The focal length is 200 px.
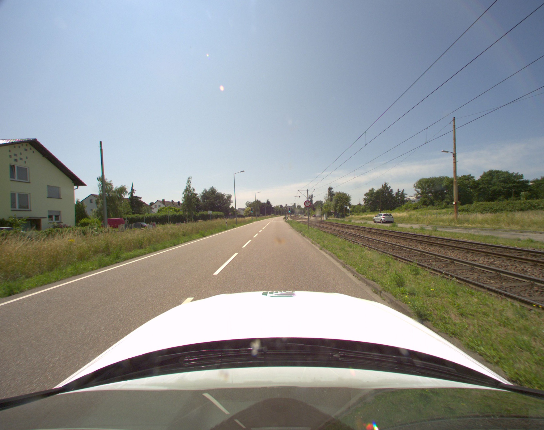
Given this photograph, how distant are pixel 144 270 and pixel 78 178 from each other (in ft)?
93.8

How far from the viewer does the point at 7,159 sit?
18276 mm

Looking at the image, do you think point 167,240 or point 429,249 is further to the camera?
point 167,240

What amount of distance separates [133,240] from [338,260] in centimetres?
996

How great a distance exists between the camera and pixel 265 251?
816 cm

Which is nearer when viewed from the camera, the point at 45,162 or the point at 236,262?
the point at 236,262

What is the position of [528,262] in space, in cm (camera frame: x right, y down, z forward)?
(791, 152, 639)

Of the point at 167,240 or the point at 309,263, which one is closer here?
the point at 309,263

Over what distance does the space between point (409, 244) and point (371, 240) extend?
2.36 metres

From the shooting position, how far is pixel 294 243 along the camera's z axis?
10649 millimetres

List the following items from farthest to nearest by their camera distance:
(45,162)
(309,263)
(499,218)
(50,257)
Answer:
(45,162)
(499,218)
(50,257)
(309,263)

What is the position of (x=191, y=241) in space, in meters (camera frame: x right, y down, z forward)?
(-5.07, 1.68, 12.28)

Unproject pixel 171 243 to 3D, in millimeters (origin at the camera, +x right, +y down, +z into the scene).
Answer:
(-5714, 1621, 11189)

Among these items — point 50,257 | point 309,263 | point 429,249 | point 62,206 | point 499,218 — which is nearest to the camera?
point 309,263

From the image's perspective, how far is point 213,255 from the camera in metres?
7.67

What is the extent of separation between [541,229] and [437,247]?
11280 millimetres

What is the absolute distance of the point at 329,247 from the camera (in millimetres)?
8151

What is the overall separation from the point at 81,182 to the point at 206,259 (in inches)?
1144

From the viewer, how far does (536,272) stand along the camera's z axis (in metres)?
5.41

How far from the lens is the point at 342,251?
25.0ft

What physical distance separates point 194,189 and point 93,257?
145 feet

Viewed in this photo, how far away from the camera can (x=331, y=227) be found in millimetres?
25209

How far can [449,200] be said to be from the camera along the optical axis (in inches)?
2974
